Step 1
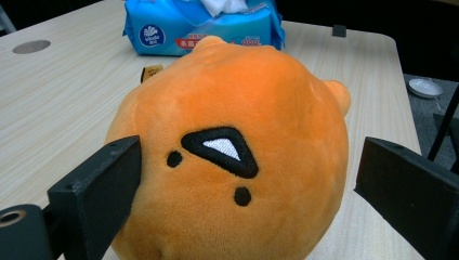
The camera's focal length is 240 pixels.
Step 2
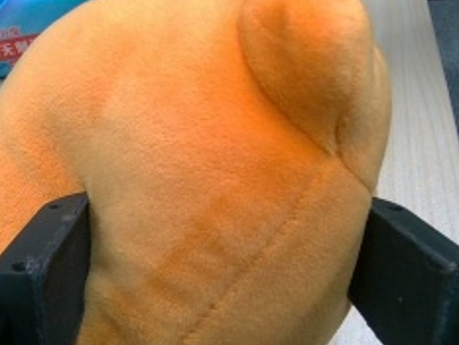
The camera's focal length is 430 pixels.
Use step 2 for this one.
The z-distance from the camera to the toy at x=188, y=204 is 7.5 cm.
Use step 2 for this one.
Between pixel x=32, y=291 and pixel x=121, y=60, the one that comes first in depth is pixel x=32, y=291.
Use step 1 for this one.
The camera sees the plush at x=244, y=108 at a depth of 7.9 cm.
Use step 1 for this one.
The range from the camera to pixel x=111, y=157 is 7.0 cm.
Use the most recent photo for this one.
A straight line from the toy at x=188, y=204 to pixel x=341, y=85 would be 3.2 cm long.
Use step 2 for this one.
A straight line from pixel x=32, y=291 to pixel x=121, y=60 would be 4.6 cm long.
